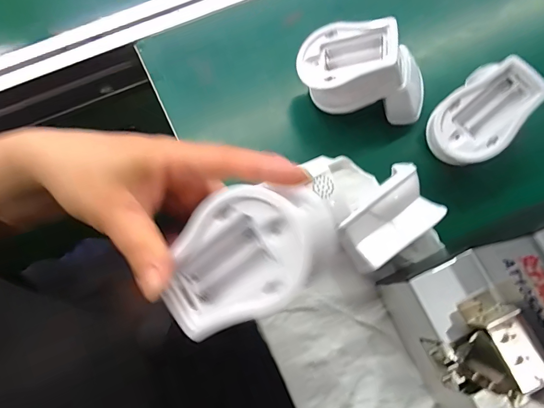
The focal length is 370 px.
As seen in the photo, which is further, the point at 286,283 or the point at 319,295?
the point at 319,295

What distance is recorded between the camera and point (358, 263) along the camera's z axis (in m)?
0.308

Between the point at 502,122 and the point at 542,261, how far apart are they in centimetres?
14.9

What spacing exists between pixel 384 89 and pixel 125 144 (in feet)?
0.779

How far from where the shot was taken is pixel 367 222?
1.001 ft

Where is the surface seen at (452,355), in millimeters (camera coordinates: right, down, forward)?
(126, 106, 258)

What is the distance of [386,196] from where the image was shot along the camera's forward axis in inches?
11.84

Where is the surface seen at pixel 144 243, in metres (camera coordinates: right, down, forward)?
(-0.068, 0.021, 0.196)

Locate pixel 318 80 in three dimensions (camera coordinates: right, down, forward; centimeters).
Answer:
(4.2, -11.2, 33.3)

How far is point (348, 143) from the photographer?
16.11 inches

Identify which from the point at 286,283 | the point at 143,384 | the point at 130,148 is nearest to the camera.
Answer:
the point at 286,283

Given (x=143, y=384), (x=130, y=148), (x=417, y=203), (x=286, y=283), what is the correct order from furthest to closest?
1. (x=417, y=203)
2. (x=143, y=384)
3. (x=130, y=148)
4. (x=286, y=283)

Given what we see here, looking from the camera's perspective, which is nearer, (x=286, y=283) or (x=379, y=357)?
(x=286, y=283)

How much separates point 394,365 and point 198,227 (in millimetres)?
233

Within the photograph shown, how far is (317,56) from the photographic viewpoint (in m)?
0.342

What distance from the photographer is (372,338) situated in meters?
0.328

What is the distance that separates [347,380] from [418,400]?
0.206 ft

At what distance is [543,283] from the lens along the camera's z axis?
0.221 metres

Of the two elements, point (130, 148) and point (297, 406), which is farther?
point (297, 406)

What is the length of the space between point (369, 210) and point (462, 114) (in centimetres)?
12.6

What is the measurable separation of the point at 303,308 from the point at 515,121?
243mm

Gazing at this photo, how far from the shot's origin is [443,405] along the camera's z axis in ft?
1.023

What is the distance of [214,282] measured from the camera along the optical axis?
206 mm
